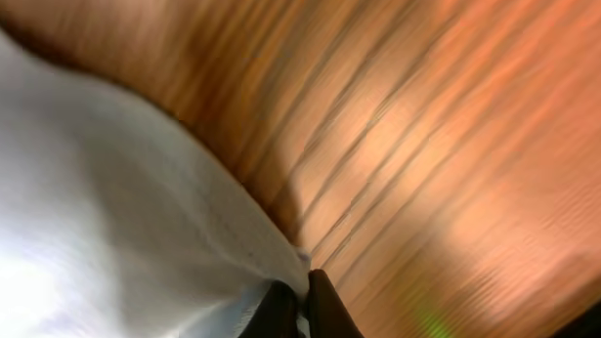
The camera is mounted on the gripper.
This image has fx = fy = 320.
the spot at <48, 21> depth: 68 mm.
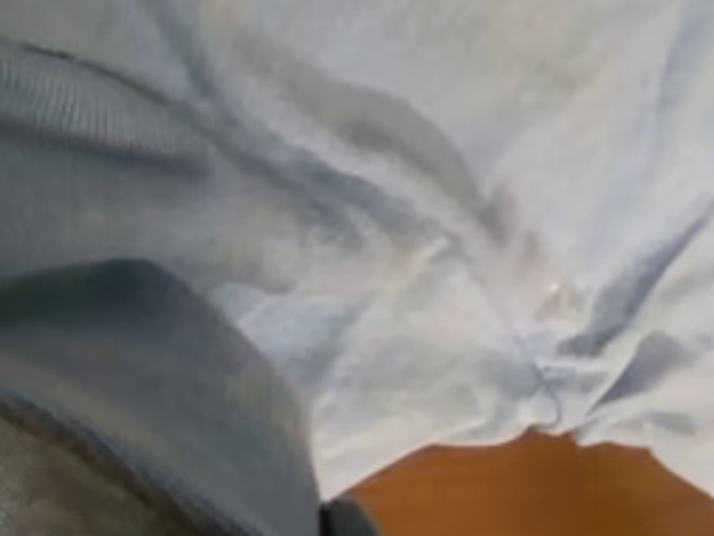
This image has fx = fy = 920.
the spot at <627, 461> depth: 336 mm.
